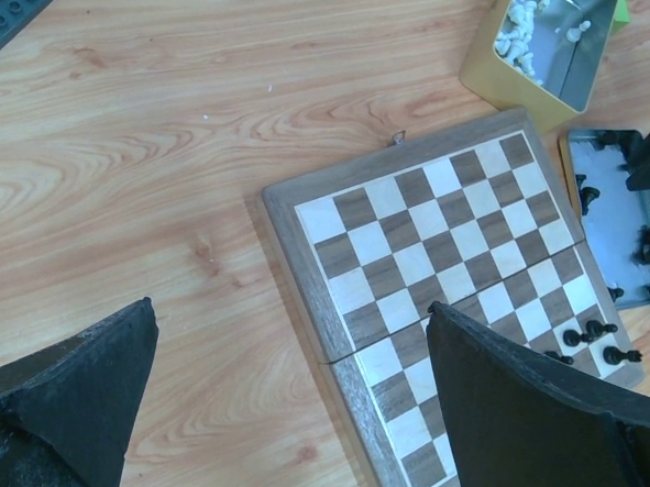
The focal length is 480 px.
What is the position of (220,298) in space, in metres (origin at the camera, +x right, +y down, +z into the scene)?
(-0.081, 0.042, 0.361)

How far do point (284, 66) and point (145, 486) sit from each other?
353 millimetres

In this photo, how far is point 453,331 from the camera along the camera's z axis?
0.418 ft

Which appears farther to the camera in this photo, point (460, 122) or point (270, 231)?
point (460, 122)

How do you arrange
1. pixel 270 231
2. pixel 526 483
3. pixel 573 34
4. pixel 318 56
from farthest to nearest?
pixel 573 34 > pixel 318 56 > pixel 270 231 > pixel 526 483

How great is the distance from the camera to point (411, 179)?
416 mm

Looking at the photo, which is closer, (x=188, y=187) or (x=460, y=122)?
(x=188, y=187)

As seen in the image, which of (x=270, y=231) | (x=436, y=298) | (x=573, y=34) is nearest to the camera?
(x=270, y=231)

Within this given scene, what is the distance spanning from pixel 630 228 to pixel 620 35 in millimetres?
243

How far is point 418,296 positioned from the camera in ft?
1.291

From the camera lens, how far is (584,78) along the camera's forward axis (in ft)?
1.651

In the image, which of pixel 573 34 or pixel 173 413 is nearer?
pixel 173 413

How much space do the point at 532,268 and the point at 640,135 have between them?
0.239 m

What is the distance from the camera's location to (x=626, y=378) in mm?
455

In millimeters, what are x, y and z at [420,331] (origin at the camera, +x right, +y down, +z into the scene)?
(76, 71, 388)

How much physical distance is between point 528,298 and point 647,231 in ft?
0.690

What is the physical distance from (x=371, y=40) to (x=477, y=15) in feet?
0.456

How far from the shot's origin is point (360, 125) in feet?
1.437

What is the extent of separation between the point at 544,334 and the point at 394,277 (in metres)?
0.155

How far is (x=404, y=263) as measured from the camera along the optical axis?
1.299 ft

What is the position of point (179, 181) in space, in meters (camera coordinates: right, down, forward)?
(-0.114, -0.048, 0.368)

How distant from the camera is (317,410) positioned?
0.370 metres

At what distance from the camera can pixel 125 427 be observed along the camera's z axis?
0.391ft
